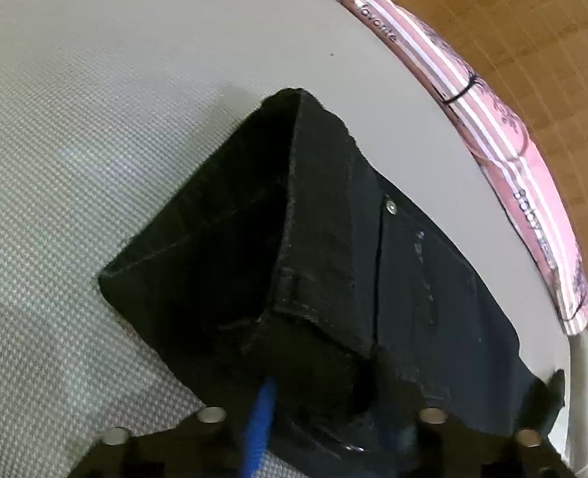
Give me the range from the camera to the spot at 107,239.
about 5.4 inches
Give me the range from the camera to the spot at 378,64.
about 14.8 inches
Give me the range from the camera to the spot at 264,14.
about 11.0 inches
